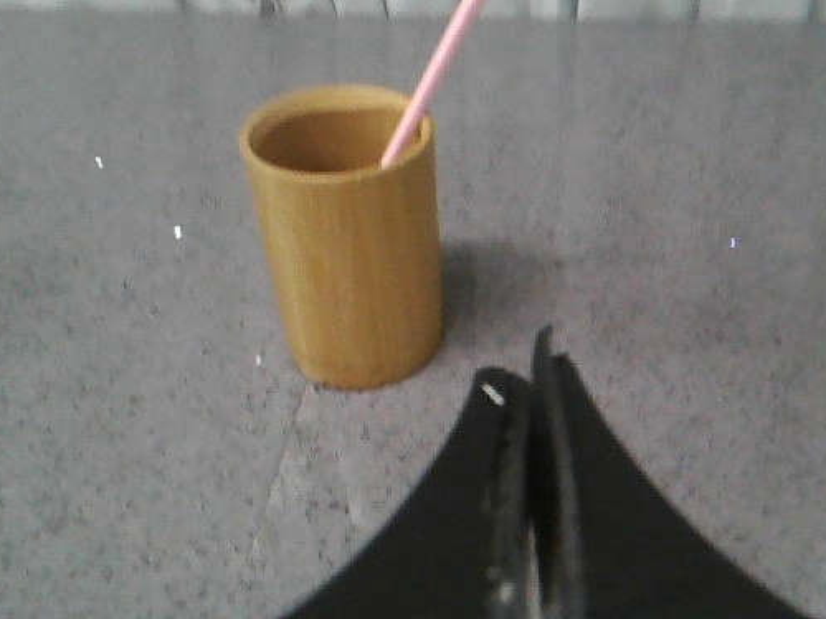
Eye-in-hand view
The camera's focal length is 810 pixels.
Seen from the hand camera, aiming at the pale pink chopstick located at [446, 45] calls for a shift up.
Relative to the end effector, the pale pink chopstick located at [446, 45] falls on the left.
Measured against the claw, the bamboo cylinder located at [344, 235] lies left.
The forward distance from the fingertips along the tool axis to the pale pink chopstick located at [446, 45] is 9.7 in.
